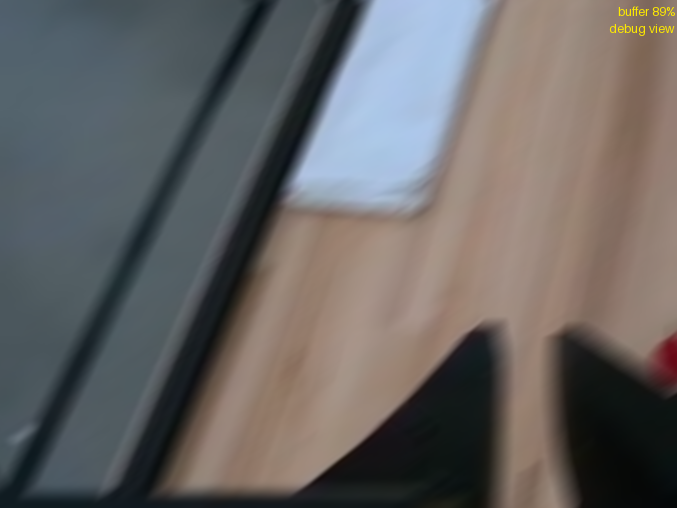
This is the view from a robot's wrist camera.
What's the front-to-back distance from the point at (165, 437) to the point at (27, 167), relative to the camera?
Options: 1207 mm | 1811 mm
1811 mm
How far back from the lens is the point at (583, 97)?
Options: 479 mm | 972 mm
479 mm
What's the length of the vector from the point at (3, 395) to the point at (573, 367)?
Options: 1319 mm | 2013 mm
2013 mm
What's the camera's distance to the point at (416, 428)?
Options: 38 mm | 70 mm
70 mm
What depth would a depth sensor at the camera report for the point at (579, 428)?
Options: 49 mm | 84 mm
84 mm
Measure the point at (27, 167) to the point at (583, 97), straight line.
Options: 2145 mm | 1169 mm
2145 mm
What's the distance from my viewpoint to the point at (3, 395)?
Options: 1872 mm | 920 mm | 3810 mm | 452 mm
1872 mm
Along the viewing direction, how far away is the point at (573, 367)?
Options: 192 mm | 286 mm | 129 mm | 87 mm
87 mm
